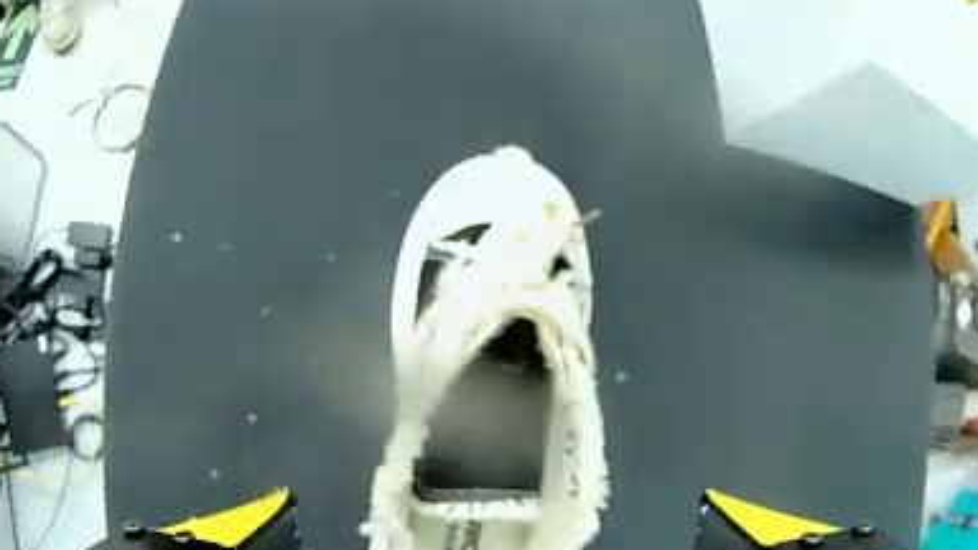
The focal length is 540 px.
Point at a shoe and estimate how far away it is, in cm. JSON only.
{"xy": [492, 477], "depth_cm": 21.5}
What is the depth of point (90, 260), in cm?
70.8
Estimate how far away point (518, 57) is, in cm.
31.4
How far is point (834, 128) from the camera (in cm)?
31.1
